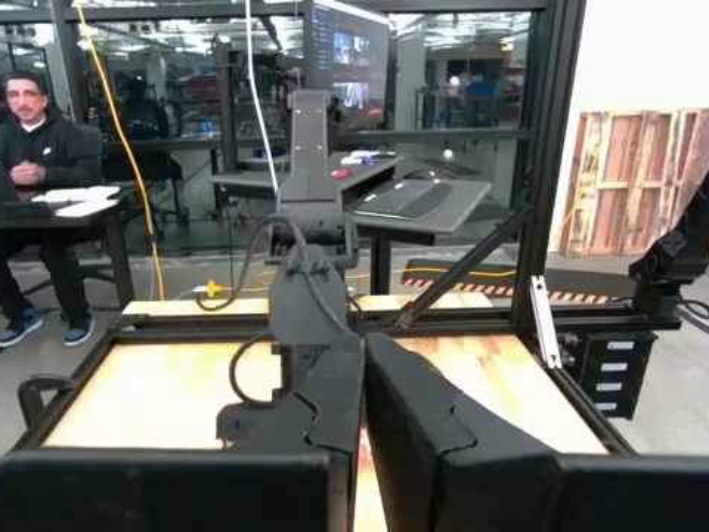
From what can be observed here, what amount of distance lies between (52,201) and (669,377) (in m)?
2.892

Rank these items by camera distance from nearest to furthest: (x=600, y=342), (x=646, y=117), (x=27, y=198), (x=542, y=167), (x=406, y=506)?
1. (x=406, y=506)
2. (x=542, y=167)
3. (x=600, y=342)
4. (x=27, y=198)
5. (x=646, y=117)

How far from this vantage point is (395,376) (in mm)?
82

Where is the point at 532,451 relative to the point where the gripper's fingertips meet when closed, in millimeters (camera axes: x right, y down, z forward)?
(20, 2, -51)

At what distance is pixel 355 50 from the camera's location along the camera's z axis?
1.536 metres

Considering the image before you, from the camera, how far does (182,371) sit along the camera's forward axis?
0.750m

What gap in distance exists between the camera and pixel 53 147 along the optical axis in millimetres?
2215

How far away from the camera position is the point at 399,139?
3.577 meters

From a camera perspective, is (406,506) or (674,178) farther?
(674,178)

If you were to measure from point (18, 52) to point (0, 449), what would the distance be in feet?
9.300

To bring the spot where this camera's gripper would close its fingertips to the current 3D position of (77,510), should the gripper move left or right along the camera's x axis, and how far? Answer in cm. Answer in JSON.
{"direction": "left", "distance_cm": 2.2}

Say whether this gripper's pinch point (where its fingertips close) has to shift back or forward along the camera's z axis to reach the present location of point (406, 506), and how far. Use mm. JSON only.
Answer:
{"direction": "back", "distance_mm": 38}

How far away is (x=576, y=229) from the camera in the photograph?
3.704m

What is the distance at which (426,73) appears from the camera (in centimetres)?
354.6

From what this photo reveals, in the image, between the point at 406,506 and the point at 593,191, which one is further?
the point at 593,191

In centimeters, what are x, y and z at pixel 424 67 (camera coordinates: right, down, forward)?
(50.2, -144.4, 353.4)

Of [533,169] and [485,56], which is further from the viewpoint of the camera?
[485,56]

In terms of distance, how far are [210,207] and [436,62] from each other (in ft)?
6.454

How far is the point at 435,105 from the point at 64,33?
265.1 cm

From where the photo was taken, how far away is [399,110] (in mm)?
3593

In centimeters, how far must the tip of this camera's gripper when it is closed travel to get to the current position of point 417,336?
77.4

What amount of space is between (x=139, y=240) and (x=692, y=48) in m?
4.021

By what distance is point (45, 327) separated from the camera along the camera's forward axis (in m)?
2.525

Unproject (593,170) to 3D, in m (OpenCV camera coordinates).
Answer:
(1.702, -0.684, 3.575)

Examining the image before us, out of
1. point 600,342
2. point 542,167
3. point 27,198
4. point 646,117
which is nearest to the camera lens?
point 542,167

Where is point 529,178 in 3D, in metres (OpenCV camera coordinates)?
(0.280, -0.142, 0.798)

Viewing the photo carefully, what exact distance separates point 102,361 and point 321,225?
54.1cm
